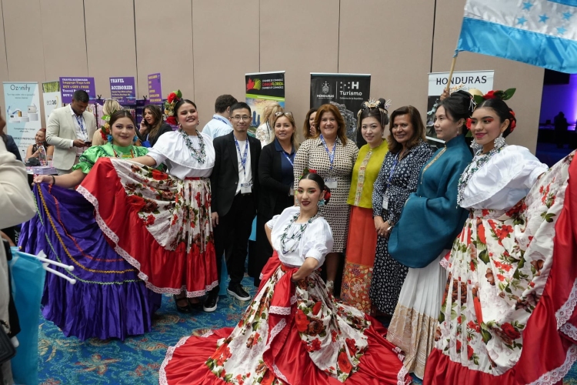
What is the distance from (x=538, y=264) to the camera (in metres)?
1.82

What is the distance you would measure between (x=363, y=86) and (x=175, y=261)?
264 cm

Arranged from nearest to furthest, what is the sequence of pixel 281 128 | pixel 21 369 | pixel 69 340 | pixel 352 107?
1. pixel 21 369
2. pixel 69 340
3. pixel 281 128
4. pixel 352 107

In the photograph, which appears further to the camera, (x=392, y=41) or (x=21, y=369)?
(x=392, y=41)

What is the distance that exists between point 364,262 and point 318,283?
84cm

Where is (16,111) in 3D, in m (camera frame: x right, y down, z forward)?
(-5.40, -1.61, 8.46)

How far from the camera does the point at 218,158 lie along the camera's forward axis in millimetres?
3480

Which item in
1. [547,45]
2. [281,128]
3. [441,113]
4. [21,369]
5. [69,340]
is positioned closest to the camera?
[21,369]

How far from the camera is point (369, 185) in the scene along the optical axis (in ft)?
10.7

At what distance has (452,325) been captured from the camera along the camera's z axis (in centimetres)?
225

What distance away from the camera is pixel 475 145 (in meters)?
2.38

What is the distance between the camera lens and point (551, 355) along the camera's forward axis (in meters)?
1.75

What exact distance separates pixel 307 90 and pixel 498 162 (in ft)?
11.8

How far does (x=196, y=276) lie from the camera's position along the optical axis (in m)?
3.34

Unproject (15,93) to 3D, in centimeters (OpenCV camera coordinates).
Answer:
(-535, -194, 834)

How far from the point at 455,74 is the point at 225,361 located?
301 cm

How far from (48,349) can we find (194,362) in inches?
44.0

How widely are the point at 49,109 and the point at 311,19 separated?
571cm

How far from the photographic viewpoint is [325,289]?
2.64m

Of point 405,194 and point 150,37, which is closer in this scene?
point 405,194

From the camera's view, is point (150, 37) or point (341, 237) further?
point (150, 37)

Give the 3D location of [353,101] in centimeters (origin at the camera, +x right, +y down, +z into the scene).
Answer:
(70, -98, 455)

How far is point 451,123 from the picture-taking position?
8.31 feet
